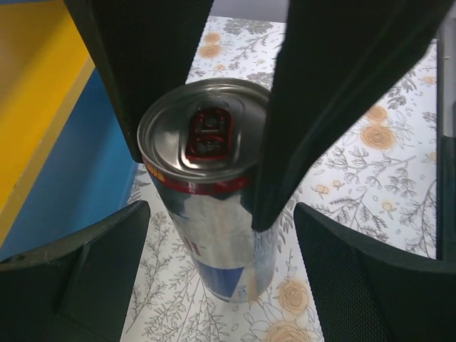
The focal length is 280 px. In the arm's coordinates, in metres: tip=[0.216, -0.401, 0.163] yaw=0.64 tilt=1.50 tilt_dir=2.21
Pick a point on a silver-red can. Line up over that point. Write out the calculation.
Silver-red can: pixel (206, 228)
Going straight down, the gripper lands at: (219, 207)
Error right in the picture ≈ -0.001 m
Error up in the picture ≈ -0.029 m
Picture right, in the arm's axes = (cos(yaw), sin(yaw)) = (cos(0.64), sin(0.64)) = (0.802, 0.597)
Picture up, in the arm's axes = (-sin(yaw), cos(yaw)) = (-0.597, 0.802)
Move = error right × picture right + error up × picture up = -0.001 × (0.802, 0.597) + (-0.029) × (-0.597, 0.802) = (0.017, -0.024) m
Goal = tip + move = (0.216, -0.401) + (0.017, -0.024) = (0.233, -0.425) m
Length of the move = √(0.017² + (-0.024)²) = 0.029 m
Lined up before moving (within 0.02 m)? 0.029 ≥ 0.02, so no
